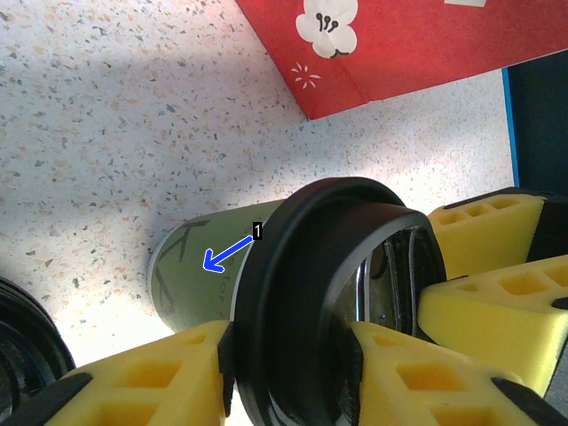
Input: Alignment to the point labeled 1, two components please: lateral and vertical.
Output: 2.9 centimeters left, then 0.1 centimeters up
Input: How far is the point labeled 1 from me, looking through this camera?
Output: 12.1 centimeters
